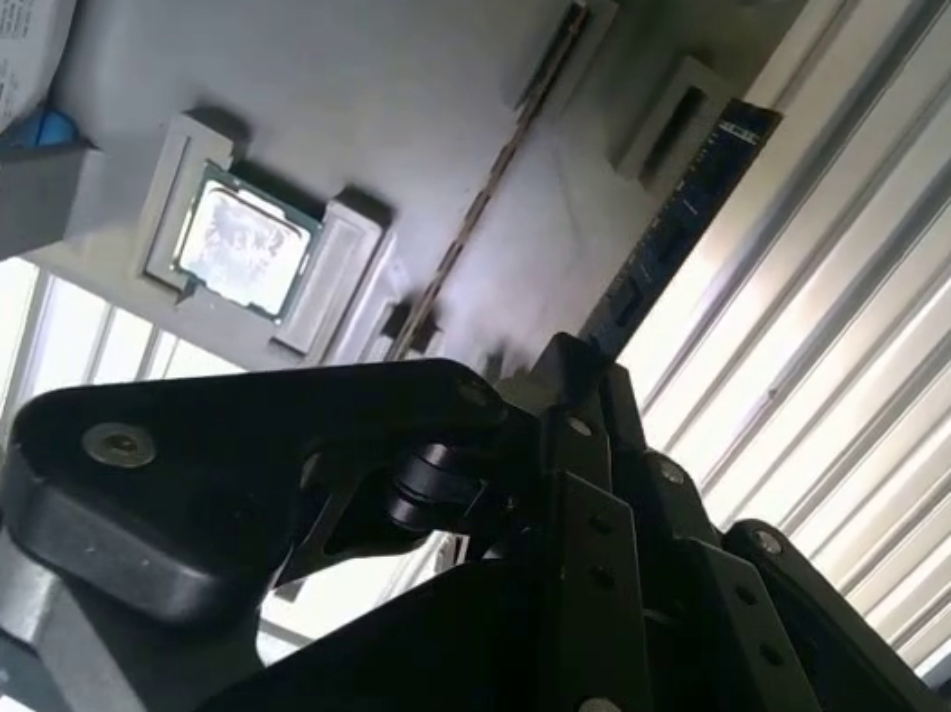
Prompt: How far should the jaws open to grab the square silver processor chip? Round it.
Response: 3 cm

